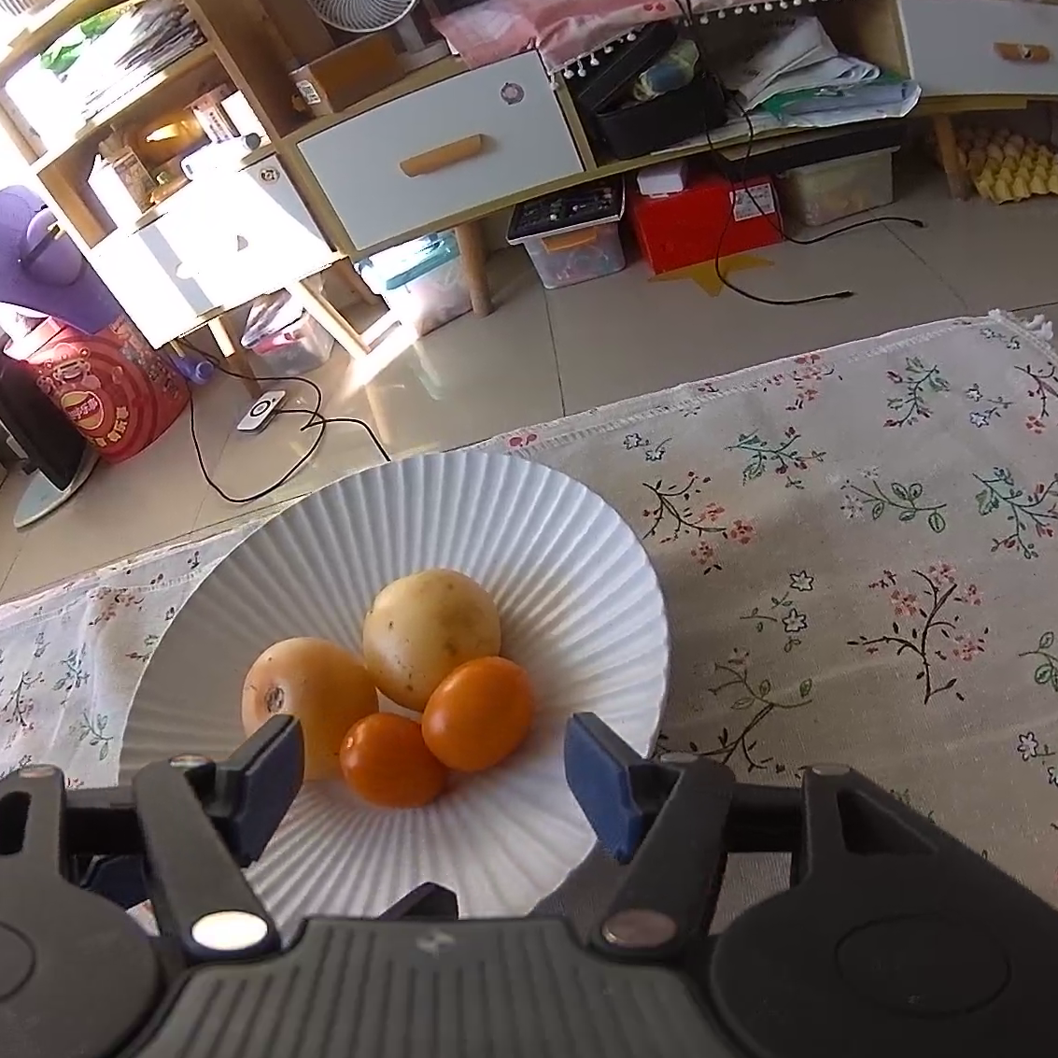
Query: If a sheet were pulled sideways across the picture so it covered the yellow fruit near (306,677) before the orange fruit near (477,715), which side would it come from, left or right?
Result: left
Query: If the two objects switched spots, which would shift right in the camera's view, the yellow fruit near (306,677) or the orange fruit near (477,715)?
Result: the yellow fruit
